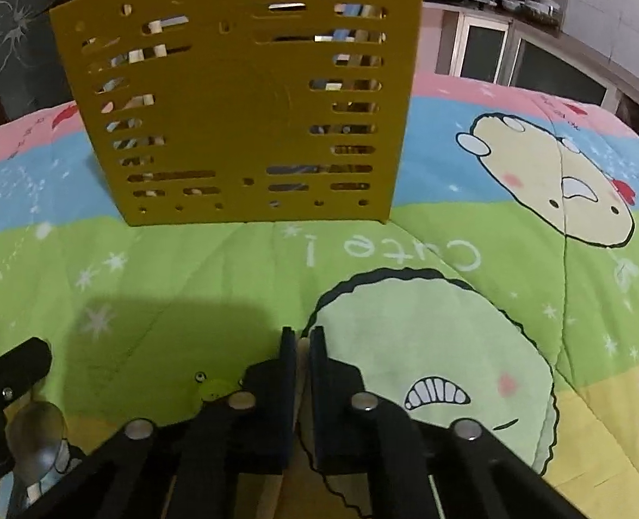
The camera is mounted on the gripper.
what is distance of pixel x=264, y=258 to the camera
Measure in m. Roughly 0.155m
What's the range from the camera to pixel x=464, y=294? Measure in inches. Roughly 5.6in
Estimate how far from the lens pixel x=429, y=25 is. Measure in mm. Roughly 971mm
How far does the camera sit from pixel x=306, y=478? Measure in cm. Roughly 9.7cm
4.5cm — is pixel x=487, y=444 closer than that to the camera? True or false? False
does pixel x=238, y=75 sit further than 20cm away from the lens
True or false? False
